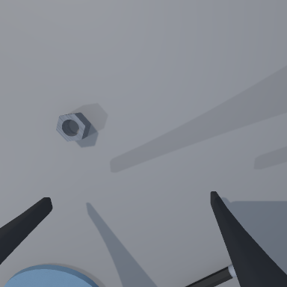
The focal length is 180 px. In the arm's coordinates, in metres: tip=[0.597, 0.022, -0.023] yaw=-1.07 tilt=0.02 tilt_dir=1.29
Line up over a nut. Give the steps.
Nut: at (67, 130)
Spot straight below the gripper: (137, 182)
Error right in the image ≈ -0.041 m
Error up in the image ≈ 0.040 m
Image right, in the arm's axes = (cos(yaw), sin(yaw)) = (cos(-1.07), sin(-1.07)) = (0.480, -0.877)
Image up, in the arm's axes = (-sin(yaw), cos(yaw)) = (0.877, 0.480)
Move = error right * image right + error up * image up = -0.041 * (0.480, -0.877) + 0.040 * (0.877, 0.480) = (0.015, 0.055) m
New position = tip + move = (0.597, 0.022) + (0.015, 0.055) = (0.612, 0.077) m
Distance to move = sqrt(0.015^2 + 0.055^2) = 0.057 m
Already lined up (within 0.02 m)? 0.057 >= 0.02, so no
